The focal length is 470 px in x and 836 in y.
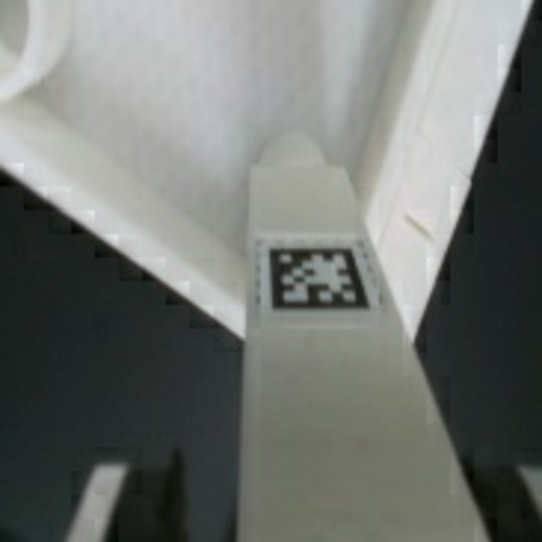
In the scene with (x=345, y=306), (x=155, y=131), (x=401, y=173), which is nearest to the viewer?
(x=345, y=306)

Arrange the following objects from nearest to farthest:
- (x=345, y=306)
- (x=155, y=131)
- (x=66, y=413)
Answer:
(x=345, y=306), (x=155, y=131), (x=66, y=413)

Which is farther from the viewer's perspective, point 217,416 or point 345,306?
point 217,416

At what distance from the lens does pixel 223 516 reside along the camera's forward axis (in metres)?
0.211

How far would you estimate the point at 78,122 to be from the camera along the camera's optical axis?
0.570 feet

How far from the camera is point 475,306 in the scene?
0.192m

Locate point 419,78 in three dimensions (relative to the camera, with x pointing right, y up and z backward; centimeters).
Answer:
(4.7, 3.5, -14.8)

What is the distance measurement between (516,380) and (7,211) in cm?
21.0

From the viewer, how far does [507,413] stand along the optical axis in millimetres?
203

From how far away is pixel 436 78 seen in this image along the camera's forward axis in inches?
5.81

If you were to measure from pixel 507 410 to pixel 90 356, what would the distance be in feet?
0.583

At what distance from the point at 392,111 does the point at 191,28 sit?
0.073 meters

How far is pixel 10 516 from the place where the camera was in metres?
0.209

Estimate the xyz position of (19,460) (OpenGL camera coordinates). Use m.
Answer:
(-0.106, -0.045, -0.203)

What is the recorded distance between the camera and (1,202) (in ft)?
0.592

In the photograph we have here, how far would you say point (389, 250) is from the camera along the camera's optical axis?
0.159 m

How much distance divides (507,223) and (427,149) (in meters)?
0.057

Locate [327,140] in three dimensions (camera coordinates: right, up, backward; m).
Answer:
(0.021, 0.028, -0.177)

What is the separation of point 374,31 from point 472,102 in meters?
0.039

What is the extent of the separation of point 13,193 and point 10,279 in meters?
0.020

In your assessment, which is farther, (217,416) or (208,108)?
(217,416)

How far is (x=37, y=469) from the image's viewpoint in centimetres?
20.4

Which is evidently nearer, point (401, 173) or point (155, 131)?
point (401, 173)
